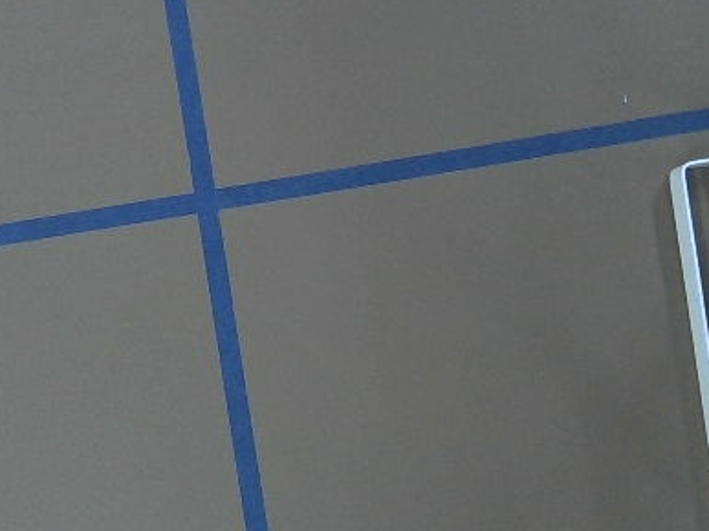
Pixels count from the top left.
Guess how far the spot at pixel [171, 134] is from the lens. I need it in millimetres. about 399 millimetres
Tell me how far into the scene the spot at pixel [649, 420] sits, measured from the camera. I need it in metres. about 0.396 metres
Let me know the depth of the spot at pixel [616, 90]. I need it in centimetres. about 40.5 centimetres
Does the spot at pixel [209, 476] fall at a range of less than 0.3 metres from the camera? no
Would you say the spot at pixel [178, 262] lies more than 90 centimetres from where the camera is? no
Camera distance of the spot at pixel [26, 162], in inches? about 15.6 inches
